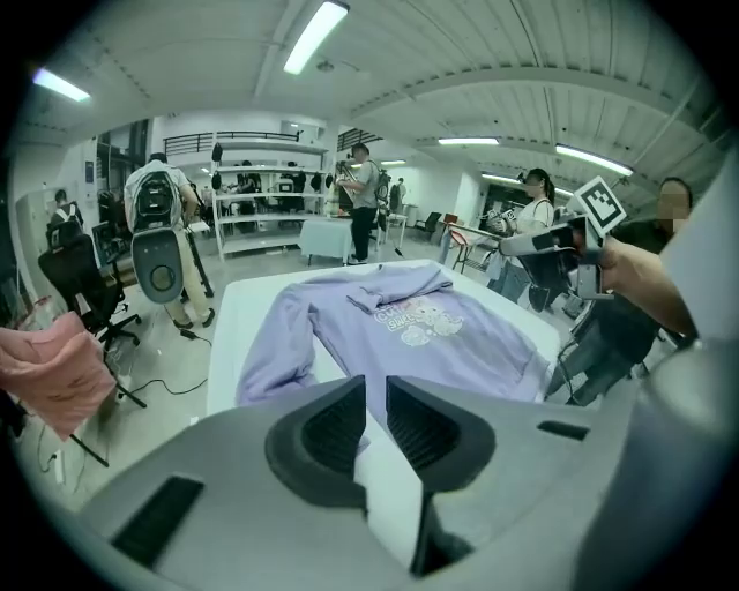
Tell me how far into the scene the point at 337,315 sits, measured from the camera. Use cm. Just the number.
33.0
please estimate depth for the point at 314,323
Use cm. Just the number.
29.6
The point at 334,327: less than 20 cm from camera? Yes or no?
No
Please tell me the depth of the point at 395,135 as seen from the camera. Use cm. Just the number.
346.5
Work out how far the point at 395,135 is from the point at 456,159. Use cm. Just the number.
197.8
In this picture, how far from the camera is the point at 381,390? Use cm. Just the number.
21.5
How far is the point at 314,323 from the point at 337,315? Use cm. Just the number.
5.0
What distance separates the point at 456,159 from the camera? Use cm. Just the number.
407.6
